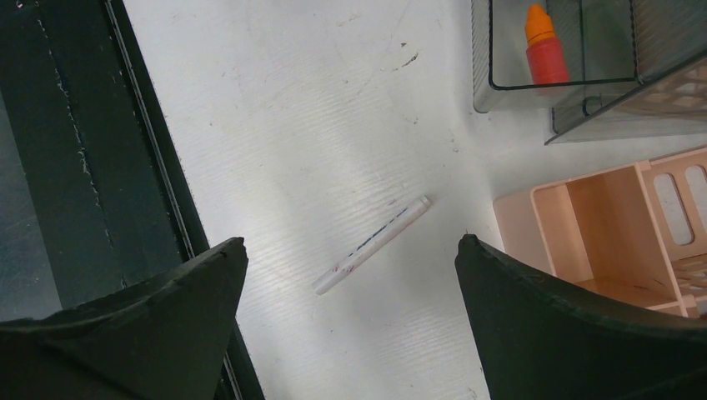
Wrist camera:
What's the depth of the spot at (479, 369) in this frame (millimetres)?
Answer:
294 mm
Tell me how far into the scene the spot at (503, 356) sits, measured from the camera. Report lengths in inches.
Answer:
4.1 in
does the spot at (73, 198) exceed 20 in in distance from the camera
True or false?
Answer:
false
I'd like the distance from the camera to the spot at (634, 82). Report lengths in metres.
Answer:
0.196 m
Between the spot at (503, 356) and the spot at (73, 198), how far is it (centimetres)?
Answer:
40.4 cm
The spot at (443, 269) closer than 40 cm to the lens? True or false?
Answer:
true
